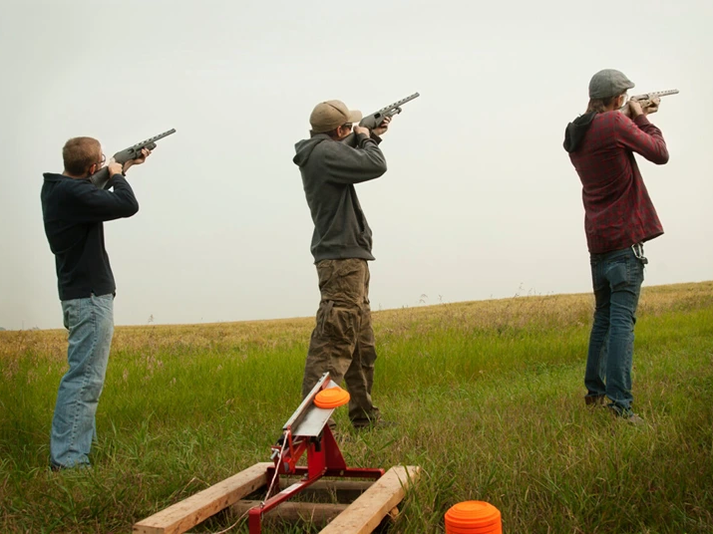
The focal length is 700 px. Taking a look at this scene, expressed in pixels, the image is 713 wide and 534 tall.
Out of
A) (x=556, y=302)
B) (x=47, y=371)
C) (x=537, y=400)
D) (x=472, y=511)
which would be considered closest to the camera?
(x=472, y=511)

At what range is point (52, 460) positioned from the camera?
429cm

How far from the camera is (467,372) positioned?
25.6 ft

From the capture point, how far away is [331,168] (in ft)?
15.5

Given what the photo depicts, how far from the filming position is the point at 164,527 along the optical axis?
106 inches

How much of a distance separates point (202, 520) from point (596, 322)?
3.30 metres

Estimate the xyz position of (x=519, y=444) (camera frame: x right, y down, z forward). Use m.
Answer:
(0.93, 1.02, 4.03)

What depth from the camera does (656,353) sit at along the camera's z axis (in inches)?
342

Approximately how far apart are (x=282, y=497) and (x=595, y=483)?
4.71 feet

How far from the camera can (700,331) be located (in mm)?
10522

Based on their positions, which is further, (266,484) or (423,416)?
(423,416)

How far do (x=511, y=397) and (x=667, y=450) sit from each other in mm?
2355

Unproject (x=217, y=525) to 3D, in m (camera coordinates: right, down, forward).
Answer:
(-0.65, 1.21, 3.29)

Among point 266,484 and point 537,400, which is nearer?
point 266,484

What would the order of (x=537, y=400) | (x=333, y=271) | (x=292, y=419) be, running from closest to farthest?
(x=292, y=419) < (x=333, y=271) < (x=537, y=400)

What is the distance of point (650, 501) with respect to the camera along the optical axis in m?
3.10

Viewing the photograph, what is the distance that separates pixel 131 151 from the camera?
192 inches

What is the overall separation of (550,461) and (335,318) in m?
1.67

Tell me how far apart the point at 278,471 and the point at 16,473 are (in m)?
2.07

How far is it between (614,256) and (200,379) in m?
4.09

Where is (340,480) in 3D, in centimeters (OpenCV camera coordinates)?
(-8, 110, 363)

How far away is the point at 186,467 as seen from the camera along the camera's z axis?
3.85m

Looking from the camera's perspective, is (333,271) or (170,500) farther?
(333,271)
